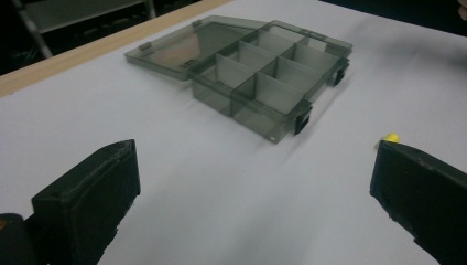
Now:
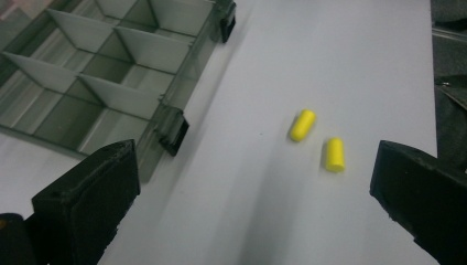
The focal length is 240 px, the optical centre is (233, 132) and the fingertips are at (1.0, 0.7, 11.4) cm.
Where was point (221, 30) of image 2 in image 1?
[336, 77]
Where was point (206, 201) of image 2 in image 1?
[314, 166]
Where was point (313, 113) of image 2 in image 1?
[397, 136]
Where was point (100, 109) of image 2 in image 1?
[249, 100]
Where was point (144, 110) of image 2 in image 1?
[281, 106]
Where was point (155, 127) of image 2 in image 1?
[299, 108]
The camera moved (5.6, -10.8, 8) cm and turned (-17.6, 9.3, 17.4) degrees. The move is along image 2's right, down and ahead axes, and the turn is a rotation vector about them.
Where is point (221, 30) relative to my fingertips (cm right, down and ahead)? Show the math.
In image 1: (336, 77)
Lens distortion: small
Corrected for the turn = (336, 77) rotated by (17.6, -9.3, -17.4) degrees = (270, -30)
Shift in y = -30 - 30 = -60 px
Pixels from centre = -30 - 132 = -162 px
Depth = (focal length * move down - pixels from centre * move ahead) / shift = (240 * (-10.8) - (-162) * 8) / (-60) = (-2592 - (-1296)) / (-60) = -1296 / (-60) = 21.6 cm
Right of the camera = (x - centre x) * depth / focal length = (221 - 233) * 21.6 / 240 = -1.1 cm
Down from the camera = (y - centre y) * depth / focal length = (30 - 132) * 21.6 / 240 = -9.2 cm
From the fingertips = (right, down, depth) - fingertips = (-1.1, -9.2, 21.6) - (1.0, 0.7, 11.4) = (-2.1, -9.9, 10.2) cm
Between the fingers? no
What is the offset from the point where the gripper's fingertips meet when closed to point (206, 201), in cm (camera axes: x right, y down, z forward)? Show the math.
In image 1: (314, 166)
Lens distortion: small
Corrected for the turn = (314, 166) rotated by (17.6, -9.3, -17.4) degrees = (269, 73)
Shift in y = 73 - 201 = -128 px
Pixels from centre = 73 - 132 = -59 px
Depth = (focal length * move down - pixels from centre * move ahead) / shift = (240 * (-10.8) - (-59) * 8) / (-128) = (-2592 - (-472)) / (-128) = -2120 / (-128) = 16.6 cm
Right of the camera = (x - centre x) * depth / focal length = (206 - 233) * 16.6 / 240 = -1.9 cm
Down from the camera = (y - centre y) * depth / focal length = (201 - 132) * 16.6 / 240 = 4.8 cm
From the fingertips = (right, down, depth) - fingertips = (-1.9, 4.8, 16.6) - (1.0, 0.7, 11.4) = (-2.9, 4.1, 5.2) cm
Between the fingers? no
